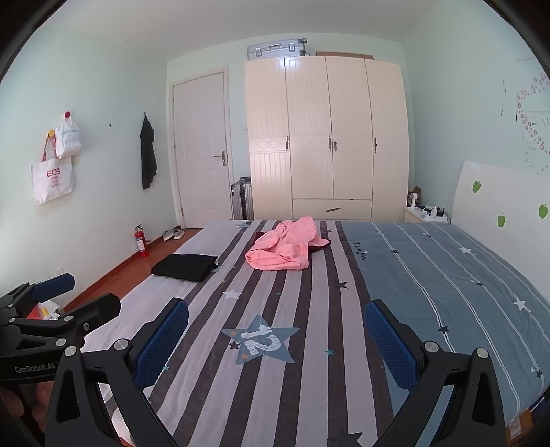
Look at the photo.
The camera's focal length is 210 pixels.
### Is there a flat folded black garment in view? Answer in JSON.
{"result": true}

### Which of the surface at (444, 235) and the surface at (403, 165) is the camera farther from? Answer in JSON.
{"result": "surface at (403, 165)"}

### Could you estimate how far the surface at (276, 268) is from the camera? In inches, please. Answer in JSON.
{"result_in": 34.7}

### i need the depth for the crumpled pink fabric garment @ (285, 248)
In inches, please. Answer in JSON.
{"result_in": 36.5}

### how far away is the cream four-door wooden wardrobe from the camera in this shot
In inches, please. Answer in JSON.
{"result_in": 69.0}

